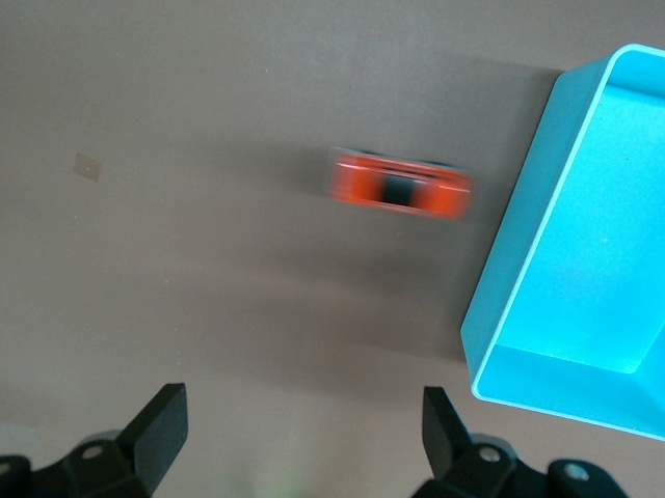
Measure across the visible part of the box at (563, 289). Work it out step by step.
Physical span ≈ 32.6 cm
Endpoints: (563, 74), (563, 415)
Apparent span = 415 − 74 = 341 px
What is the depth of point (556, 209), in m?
0.424
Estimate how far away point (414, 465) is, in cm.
55.8
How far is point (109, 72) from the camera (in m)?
0.406
